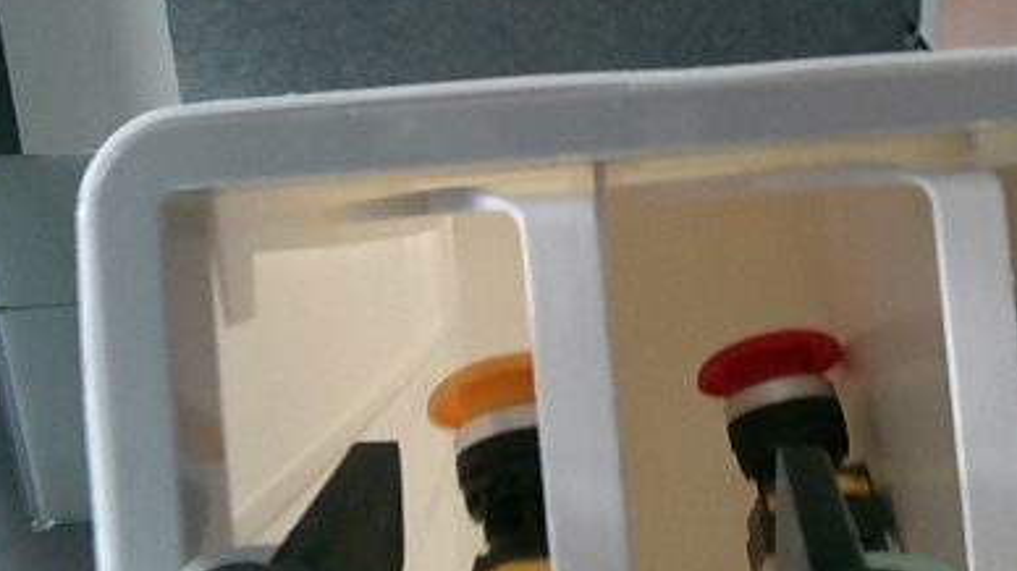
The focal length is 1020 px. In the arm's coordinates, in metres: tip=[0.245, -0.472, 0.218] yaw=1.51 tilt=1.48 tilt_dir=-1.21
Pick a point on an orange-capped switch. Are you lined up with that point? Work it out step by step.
Orange-capped switch: pixel (483, 402)
Spot straight below the gripper: (973, 491)
Error right in the picture ~ -0.058 m
Error up in the picture ~ -0.025 m, ignoring height (the point only appears above the landing spot because of the viewpoint)
Picture right, in the arm's axes = (cos(yaw), sin(yaw)) = (cos(1.51), sin(1.51)) = (0.061, 0.998)
Picture up, in the arm's axes = (-sin(yaw), cos(yaw)) = (-0.998, 0.061)
Move = error right * picture right + error up * picture up = -0.058 * (0.061, 0.998) + (-0.025) * (-0.998, 0.061) = (0.021, -0.059) m
New position = tip + move = (0.245, -0.472) + (0.021, -0.059) = (0.266, -0.531) m
Distance to move = sqrt(0.021**2 + (-0.059)**2) = 0.063 m
Lined up (within 0.02 m)? 0.063 >= 0.02, so no
